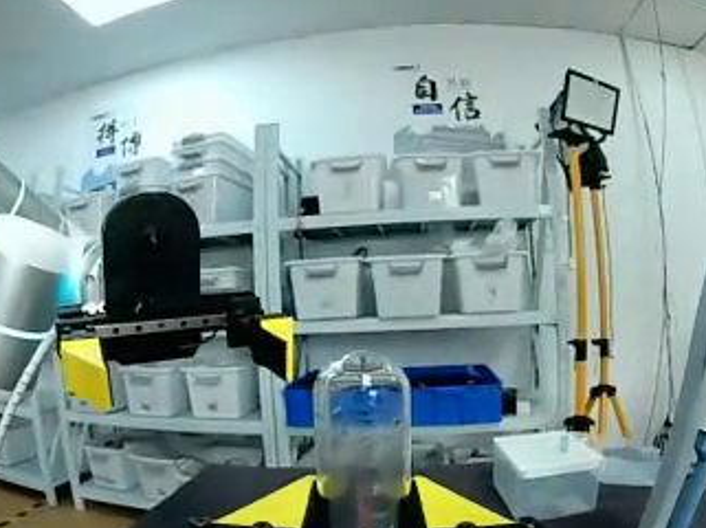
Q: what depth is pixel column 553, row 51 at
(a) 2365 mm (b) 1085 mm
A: (a)
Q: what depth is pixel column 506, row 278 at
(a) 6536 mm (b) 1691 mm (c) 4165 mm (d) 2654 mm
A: (b)
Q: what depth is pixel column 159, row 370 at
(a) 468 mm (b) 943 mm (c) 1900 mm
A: (c)
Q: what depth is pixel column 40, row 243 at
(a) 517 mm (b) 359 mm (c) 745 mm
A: (b)
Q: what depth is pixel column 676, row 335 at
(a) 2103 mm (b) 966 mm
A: (a)
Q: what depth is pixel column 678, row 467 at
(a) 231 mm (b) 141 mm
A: (a)
